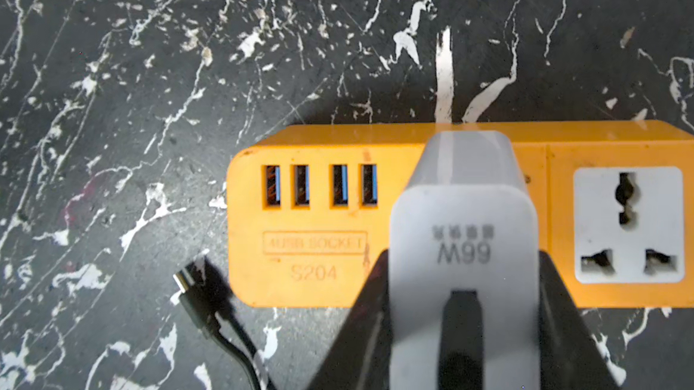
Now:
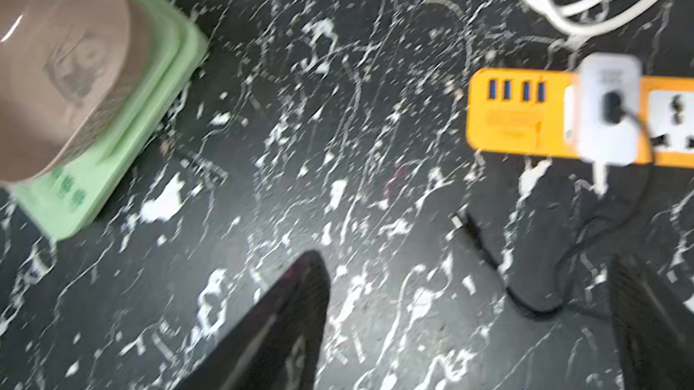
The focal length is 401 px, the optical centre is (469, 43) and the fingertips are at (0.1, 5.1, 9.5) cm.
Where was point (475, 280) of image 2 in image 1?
[214, 371]
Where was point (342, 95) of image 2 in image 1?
out of view
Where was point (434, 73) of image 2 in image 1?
[165, 12]
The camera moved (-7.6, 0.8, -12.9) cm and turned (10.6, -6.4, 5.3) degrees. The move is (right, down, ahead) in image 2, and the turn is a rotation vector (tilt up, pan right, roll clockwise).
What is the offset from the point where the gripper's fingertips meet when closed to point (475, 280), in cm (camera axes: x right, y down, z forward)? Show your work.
Match in image 1: (214, 371)
Lens distortion: small
Corrected for the turn = (214, 371) rotated by (-10.6, 6.4, -5.3) degrees = (269, 514)
Parallax in y = 514 - 280 = 234 px
Pixels from centre = 514 - 43 = 471 px
Depth = (focal length * move down - pixels from centre * move ahead) / parallax = (401 * 0.8 - 471 * (-12.9)) / 234 = (320.8 - (-6075.9)) / 234 = 6396.7 / 234 = 27.3 cm
Right of the camera: about 0.4 cm
Down from the camera: about 15.0 cm
Offset = (right, down, depth) - fingertips = (0.4, 15.0, 27.3) - (0.1, 5.1, 9.5) = (0.3, 9.9, 17.8) cm
Between the fingers? no
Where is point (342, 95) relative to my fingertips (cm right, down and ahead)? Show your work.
Match in image 1: out of view, so can't triangulate
Depth by eye: about 30.8 cm
Right of the camera: about -9.8 cm
Down from the camera: about 3.7 cm
Offset = (right, down, depth) - fingertips = (-9.8, 3.7, 30.8) - (0.1, 5.1, 9.5) = (-9.9, -1.4, 21.3) cm
Between the fingers? no
